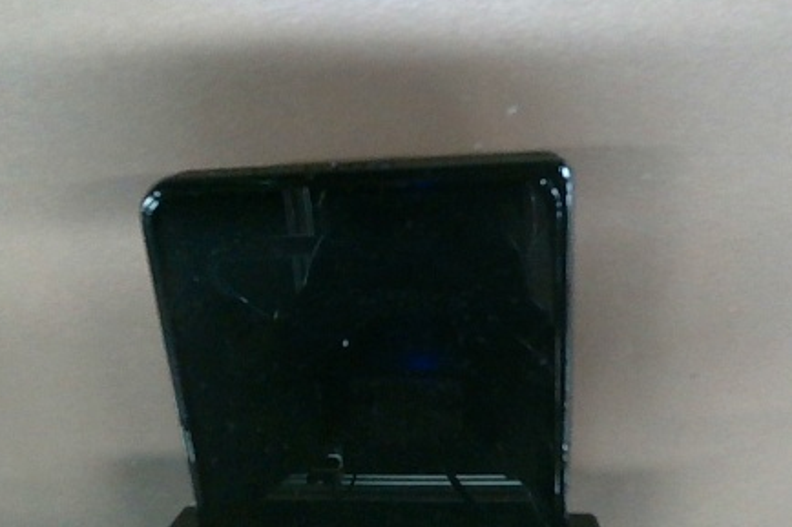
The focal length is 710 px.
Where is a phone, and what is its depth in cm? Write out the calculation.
Pixel: (367, 314)
Edges: (189, 450), (566, 431)
Apparent span = √((566 - 189)² + (450 - 431)²) = 377 px
Physical span ≈ 6.9 cm
Depth = focal length × physical span / apparent span = 710 × 6.9 / 377 = 13.0 cm
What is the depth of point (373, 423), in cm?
12.6
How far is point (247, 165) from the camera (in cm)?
13.2
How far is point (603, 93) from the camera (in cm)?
12.9
